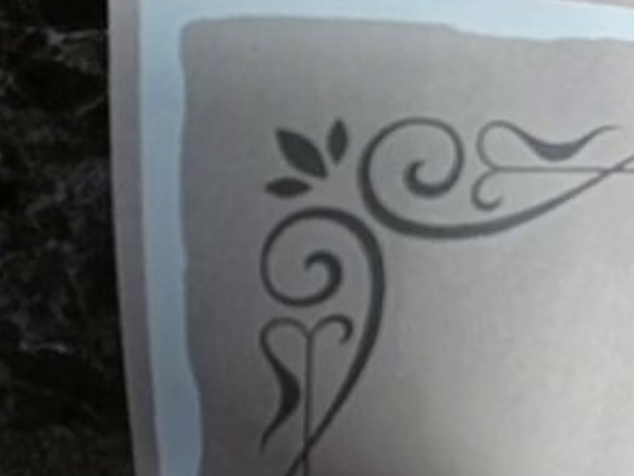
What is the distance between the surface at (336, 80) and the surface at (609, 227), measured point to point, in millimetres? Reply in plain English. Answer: From the surface at (336, 80) to the surface at (609, 227) it is 50 mm.
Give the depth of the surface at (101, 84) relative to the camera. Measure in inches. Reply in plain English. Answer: Measured from the camera, the surface at (101, 84) is 3.2 in away.
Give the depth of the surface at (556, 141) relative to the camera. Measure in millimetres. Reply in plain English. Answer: The distance from the camera to the surface at (556, 141) is 104 mm.
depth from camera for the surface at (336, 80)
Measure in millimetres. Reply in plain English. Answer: The surface at (336, 80) sits 91 mm from the camera.
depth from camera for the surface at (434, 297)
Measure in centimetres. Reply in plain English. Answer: Seen from the camera, the surface at (434, 297) lies at a depth of 9.8 cm.
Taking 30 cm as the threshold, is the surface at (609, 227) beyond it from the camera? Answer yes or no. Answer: no
